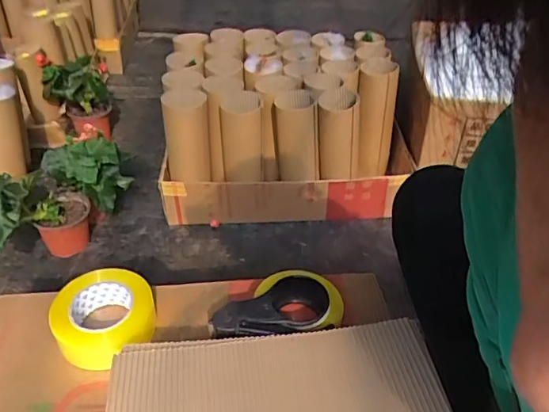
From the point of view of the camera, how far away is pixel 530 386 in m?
0.301

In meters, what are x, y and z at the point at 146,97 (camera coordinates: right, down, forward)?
(-0.551, -0.470, 2.194)

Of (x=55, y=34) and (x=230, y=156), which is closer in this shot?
(x=230, y=156)

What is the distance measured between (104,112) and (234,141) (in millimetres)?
879

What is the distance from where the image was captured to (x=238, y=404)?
0.535m

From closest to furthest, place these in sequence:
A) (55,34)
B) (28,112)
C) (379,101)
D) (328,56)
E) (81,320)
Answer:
(81,320)
(379,101)
(328,56)
(28,112)
(55,34)

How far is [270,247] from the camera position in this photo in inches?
48.51

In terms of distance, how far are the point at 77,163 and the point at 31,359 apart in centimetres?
58.5

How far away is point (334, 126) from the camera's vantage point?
109.6 centimetres

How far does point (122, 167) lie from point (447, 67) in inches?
30.43

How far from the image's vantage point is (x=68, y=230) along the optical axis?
1164 millimetres

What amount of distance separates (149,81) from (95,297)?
192.4 centimetres

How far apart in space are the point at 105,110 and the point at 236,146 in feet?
2.956

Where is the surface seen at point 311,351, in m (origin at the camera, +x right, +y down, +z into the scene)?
(0.042, 0.166, 0.580)

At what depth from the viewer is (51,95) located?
156.2cm

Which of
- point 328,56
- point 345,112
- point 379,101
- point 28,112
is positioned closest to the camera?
point 345,112

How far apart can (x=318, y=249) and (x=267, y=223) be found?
156 mm

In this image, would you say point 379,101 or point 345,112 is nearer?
point 345,112

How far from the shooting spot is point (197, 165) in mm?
1344

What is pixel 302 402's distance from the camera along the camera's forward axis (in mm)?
538

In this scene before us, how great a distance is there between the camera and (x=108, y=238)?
4.153ft

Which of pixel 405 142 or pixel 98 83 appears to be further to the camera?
pixel 98 83

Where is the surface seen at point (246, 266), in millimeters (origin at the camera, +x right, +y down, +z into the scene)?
(-65, 142, 1195)
